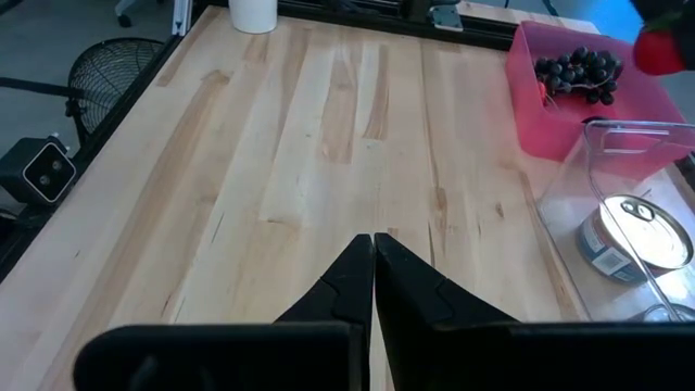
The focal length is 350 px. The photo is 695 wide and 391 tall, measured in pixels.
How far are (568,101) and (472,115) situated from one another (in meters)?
0.174

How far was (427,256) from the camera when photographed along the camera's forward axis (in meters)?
0.348

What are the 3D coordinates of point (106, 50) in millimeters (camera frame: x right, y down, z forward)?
(-656, -392, 965)

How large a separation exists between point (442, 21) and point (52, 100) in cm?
183.7

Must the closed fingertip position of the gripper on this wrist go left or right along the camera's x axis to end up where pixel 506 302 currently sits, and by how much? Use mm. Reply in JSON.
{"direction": "right", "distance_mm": 140}

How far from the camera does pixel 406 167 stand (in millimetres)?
420

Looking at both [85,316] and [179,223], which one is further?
[179,223]

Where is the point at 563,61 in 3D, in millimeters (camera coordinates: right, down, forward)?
(326, -197, 524)

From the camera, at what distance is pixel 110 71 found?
100.1 centimetres

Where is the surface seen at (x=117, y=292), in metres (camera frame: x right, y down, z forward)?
(-0.188, 0.083, 0.291)

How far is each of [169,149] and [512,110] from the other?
1.528 feet

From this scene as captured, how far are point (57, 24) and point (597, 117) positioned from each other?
2.661 m

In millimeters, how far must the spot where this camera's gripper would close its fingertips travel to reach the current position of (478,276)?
268

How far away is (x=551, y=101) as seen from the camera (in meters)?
0.535

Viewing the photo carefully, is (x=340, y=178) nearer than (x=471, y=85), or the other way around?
(x=340, y=178)

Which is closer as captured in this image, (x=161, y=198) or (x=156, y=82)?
(x=161, y=198)

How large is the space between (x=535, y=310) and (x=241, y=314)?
0.266m

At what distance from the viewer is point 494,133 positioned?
0.481 metres

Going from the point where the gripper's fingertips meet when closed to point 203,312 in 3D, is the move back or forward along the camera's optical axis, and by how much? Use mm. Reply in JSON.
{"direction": "forward", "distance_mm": 181}

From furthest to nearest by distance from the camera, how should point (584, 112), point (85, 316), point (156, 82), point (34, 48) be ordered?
point (34, 48) > point (584, 112) > point (156, 82) > point (85, 316)

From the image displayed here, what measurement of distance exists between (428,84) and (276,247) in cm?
35.2

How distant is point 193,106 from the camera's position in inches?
17.41

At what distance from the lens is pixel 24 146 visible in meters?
0.306

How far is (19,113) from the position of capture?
155.0 centimetres

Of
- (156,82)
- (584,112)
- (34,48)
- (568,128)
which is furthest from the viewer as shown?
(34,48)

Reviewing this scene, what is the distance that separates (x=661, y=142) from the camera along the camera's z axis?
1.232ft

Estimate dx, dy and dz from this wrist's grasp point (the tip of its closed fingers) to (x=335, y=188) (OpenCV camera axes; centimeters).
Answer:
(-2.2, -2.3, 27.9)
